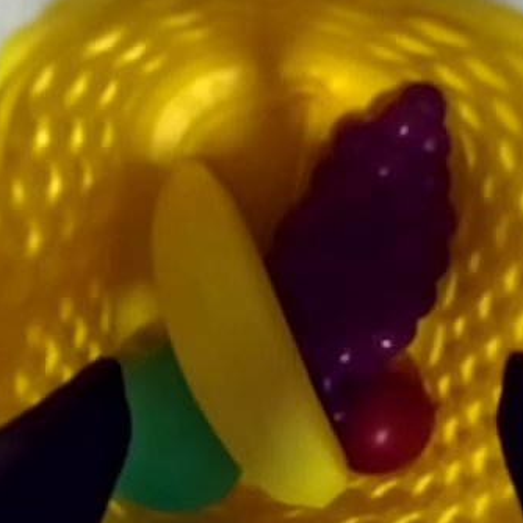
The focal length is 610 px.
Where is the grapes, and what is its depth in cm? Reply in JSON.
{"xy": [376, 245], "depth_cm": 20.5}
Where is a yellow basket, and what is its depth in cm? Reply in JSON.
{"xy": [44, 182], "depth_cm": 15.3}
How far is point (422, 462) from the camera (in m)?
0.248
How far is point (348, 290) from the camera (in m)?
0.200
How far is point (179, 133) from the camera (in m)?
0.222
